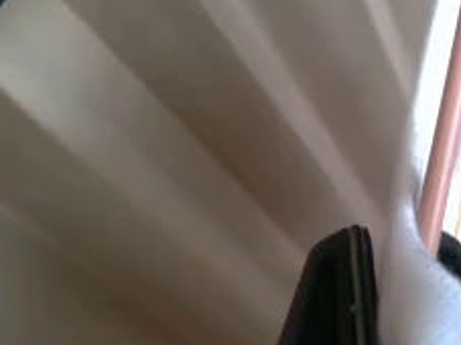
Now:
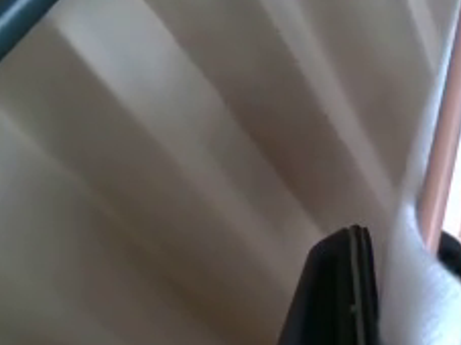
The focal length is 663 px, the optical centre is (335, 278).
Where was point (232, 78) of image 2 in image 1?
[181, 91]
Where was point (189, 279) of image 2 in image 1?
[155, 305]
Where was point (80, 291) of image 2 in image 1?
[37, 335]
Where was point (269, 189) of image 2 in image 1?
[231, 203]
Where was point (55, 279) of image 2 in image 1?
[9, 326]
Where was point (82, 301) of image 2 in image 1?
out of view
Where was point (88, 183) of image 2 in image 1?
[34, 221]
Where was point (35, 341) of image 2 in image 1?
out of view
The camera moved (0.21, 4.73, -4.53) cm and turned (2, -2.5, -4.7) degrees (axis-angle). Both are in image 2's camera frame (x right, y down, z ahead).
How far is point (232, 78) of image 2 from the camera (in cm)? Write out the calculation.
In image 1: (181, 91)
Lens distortion: small
With the camera's turn undone = (181, 91) rotated by (-2, 2.5, 4.7) degrees = (227, 107)
Parallax in y = 107 - 78 = 29 px
Pixels from centre = 107 - 278 = -171 px
Depth = (focal length * move down - pixels from centre * move ahead) / parallax = (663 * 4.73 - (-171) * (-4.53)) / 29 = (3135.99 - 774.63) / 29 = 2361.36 / 29 = 81.4 cm
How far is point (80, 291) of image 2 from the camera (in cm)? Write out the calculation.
In image 1: (37, 335)
Lens distortion: small
With the camera's turn undone = (37, 335) rotated by (-2, 2.5, 4.7) degrees = (66, 334)
Parallax in y = 334 - 291 = 43 px
Pixels from centre = 334 - 278 = 56 px
Depth = (focal length * move down - pixels from centre * move ahead) / parallax = (663 * 4.73 - 56 * (-4.53)) / 43 = (3135.99 - (-253.68)) / 43 = 3389.67 / 43 = 78.8 cm
